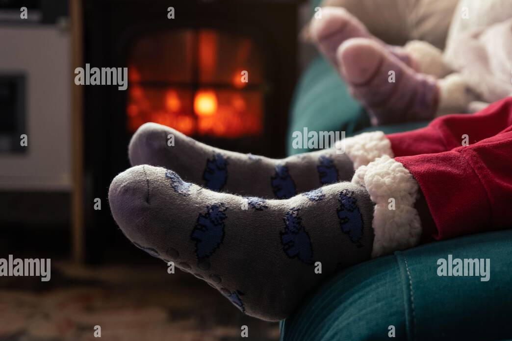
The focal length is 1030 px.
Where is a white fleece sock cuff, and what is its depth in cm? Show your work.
Location: (391, 204)
Edges: (381, 157), (400, 249)
Span in the image = sqrt((400 - 381)^2 + (249 - 157)^2) = 94 px
Real span ≈ 6.9 cm
Depth = focal length * real span / span in the image = 1030 * 6.9 / 94 = 75.6 cm
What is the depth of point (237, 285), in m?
0.730
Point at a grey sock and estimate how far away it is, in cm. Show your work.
Location: (246, 236)
Edges: (112, 211), (369, 255)
Span in the image = sqrt((369 - 112)^2 + (255 - 211)^2) = 261 px
Real span ≈ 18.6 cm
Depth = focal length * real span / span in the image = 1030 * 18.6 / 261 = 73.4 cm
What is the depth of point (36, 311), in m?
1.357
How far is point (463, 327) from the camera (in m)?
0.668
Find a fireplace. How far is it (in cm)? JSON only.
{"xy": [184, 79], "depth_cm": 154.5}
